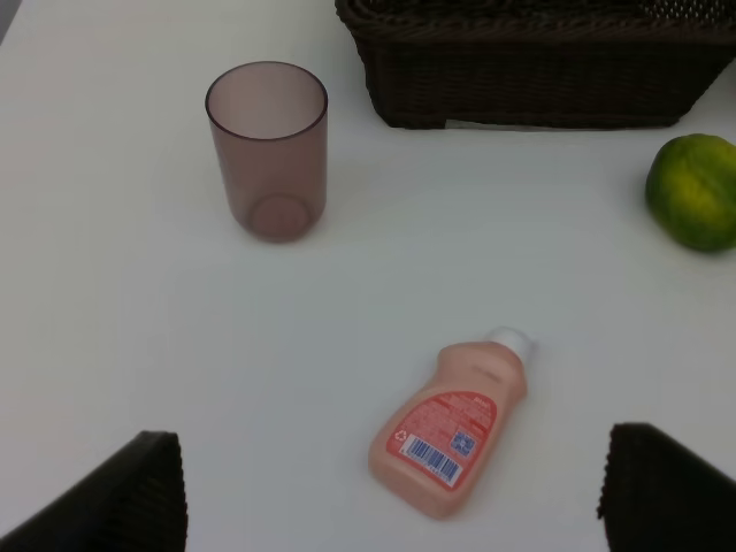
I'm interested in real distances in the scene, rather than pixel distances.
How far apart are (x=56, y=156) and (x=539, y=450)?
1.245 ft

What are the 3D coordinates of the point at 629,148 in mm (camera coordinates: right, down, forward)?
(193, -100, 531)

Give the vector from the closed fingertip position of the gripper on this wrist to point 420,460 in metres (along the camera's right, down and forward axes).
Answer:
(0.020, 0.061, 0.228)

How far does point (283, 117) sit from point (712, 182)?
0.274m

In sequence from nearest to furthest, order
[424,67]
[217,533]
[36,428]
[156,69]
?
[217,533] < [36,428] < [424,67] < [156,69]

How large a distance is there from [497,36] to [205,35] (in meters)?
0.262

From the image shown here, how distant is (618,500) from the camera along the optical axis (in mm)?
116

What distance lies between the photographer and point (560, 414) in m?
0.404

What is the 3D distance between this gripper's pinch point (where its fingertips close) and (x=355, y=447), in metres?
0.269

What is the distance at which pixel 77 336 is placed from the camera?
0.417 m

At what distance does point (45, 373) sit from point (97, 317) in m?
0.043

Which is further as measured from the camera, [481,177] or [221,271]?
[481,177]

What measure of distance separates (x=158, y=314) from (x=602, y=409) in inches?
10.64

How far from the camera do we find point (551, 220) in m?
0.488

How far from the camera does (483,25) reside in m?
0.444

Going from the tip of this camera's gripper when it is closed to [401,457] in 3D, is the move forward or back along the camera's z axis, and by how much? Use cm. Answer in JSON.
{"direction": "forward", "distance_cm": 23.0}

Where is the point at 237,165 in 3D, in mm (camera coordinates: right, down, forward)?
(-78, -67, 403)

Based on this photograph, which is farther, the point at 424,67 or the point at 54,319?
the point at 424,67

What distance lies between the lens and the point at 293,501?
0.367 meters

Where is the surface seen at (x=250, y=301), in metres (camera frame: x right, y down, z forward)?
(-0.077, 0.013, 0.437)

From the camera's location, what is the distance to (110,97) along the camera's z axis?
53.4 cm

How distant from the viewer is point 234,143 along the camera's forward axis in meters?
0.387

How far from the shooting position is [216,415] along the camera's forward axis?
0.393 meters

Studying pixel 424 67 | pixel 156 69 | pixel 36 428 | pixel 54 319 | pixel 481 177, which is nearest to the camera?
pixel 36 428

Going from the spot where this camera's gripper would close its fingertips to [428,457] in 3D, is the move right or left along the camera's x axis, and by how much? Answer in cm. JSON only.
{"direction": "right", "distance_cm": 2.4}

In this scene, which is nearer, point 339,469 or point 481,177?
point 339,469

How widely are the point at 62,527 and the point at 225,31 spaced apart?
0.557 meters
